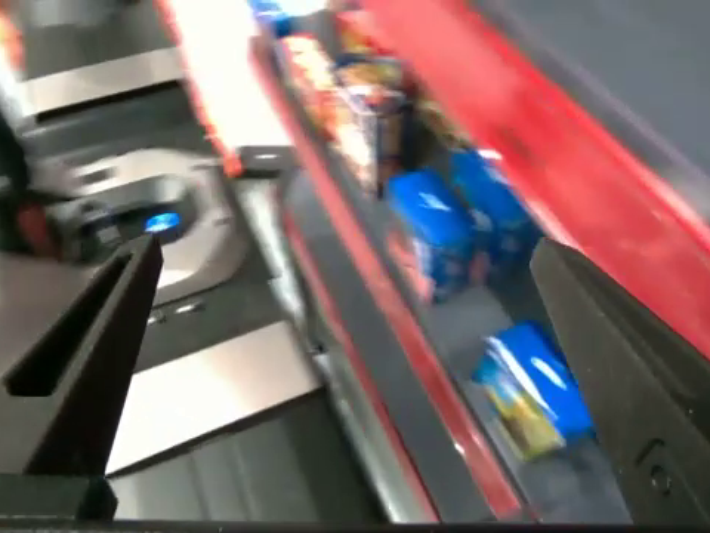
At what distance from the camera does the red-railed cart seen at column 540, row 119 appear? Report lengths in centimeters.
20.0 cm
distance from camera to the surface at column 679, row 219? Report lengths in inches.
6.4 in
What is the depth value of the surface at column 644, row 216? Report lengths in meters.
0.172 m
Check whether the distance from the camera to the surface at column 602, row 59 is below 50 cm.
yes
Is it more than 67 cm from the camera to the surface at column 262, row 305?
no
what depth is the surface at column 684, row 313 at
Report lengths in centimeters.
16.6 cm
